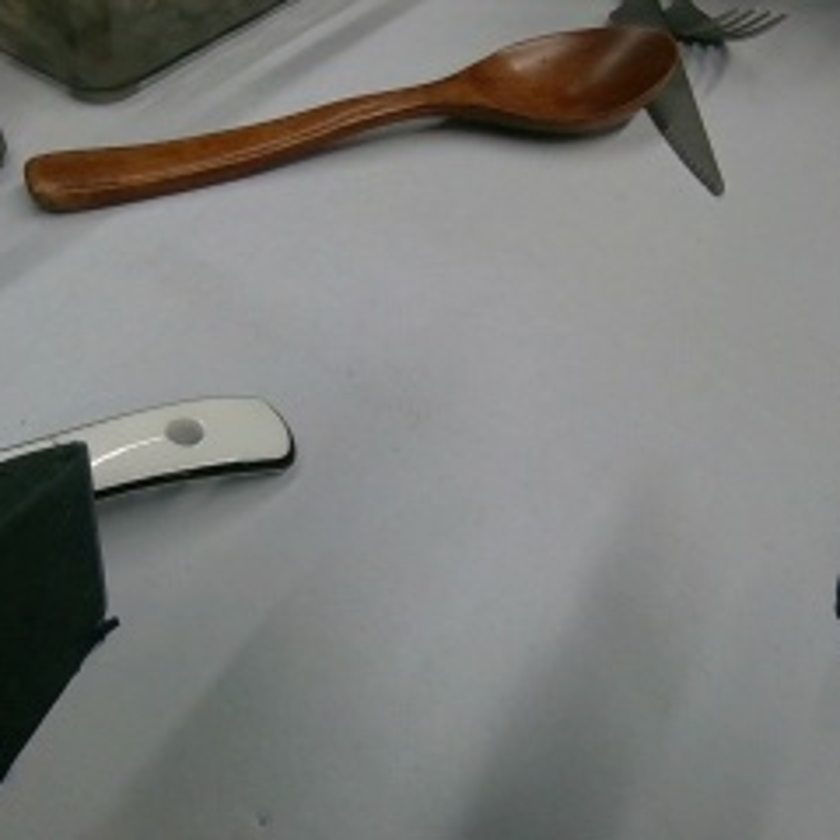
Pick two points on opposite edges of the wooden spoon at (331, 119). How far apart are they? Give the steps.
Physical size ≈ 17.4 cm
Edges: (27, 166), (674, 68)
Size in the image = sqrt((674 - 27)^2 + (166 - 68)^2) = 654 px
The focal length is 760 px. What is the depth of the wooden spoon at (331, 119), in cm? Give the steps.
Depth = focal length * physical size / size in the image = 760 * 17.4 / 654 = 20.2 cm
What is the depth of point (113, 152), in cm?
18.1
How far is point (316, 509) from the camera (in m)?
0.138
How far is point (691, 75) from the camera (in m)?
0.250
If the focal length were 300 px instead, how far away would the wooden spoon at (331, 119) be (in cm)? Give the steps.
Depth = focal length * physical size / size in the image = 300 * 17.4 / 654 = 8.0 cm
